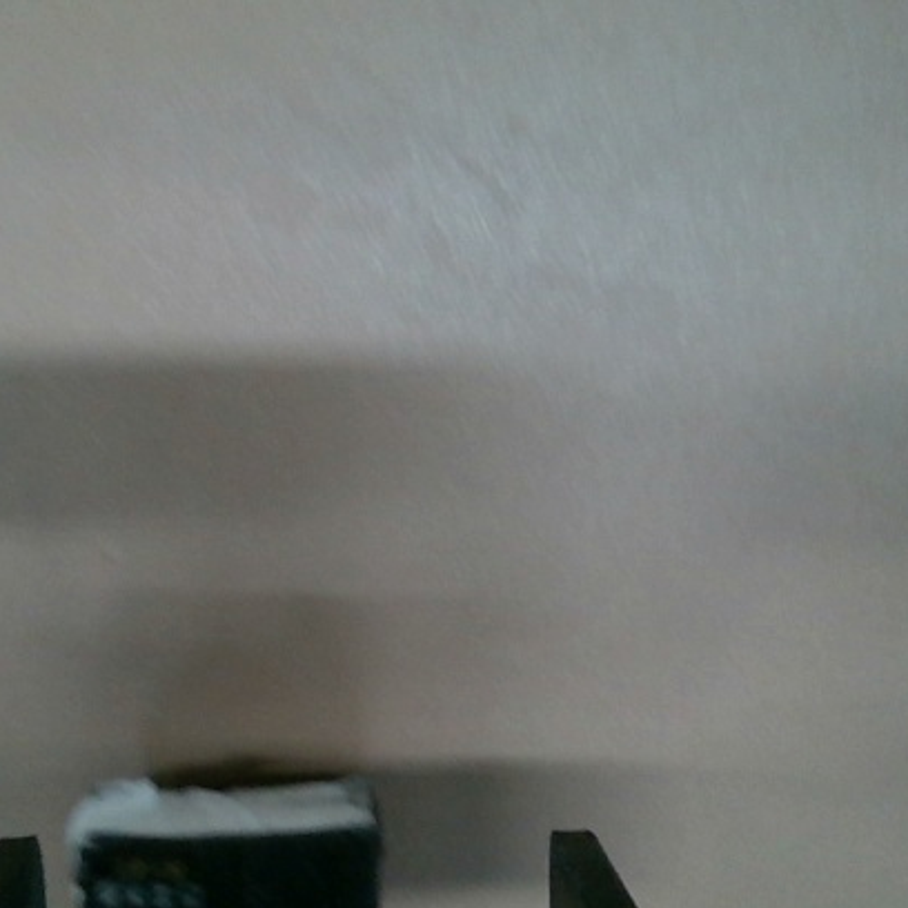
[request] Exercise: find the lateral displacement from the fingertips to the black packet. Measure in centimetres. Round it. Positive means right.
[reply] -1
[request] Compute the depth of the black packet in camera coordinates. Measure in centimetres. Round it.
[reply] 14
